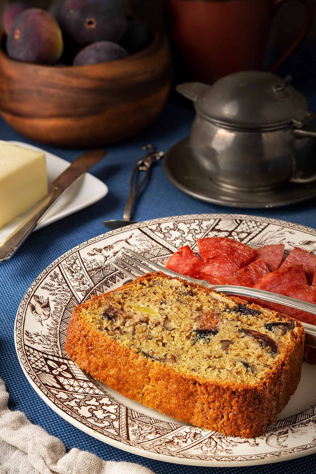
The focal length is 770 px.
**Report the depth value at the pewter lid located at (248, 100).
1. 1.043 meters
2. 0.530 meters**
2

**Between the spot at (220, 269) and the spot at (125, 191), which is at greater depth?
1. the spot at (125, 191)
2. the spot at (220, 269)**
1

**Along the viewing direction, how far away is the dark purple fig located at (35, 38)?
1. 1.304 meters
2. 0.595 meters**
2

**what is distance between the dark purple fig located at (35, 38) and the pewter lid located at (248, 100)
1. 0.101 meters
2. 0.179 meters
3. 0.057 meters**
2

**I need the actual distance from the spot at (0, 168) to the spot at (220, 269), not the on-screen one.
1. 0.111 meters
2. 0.171 meters**
2

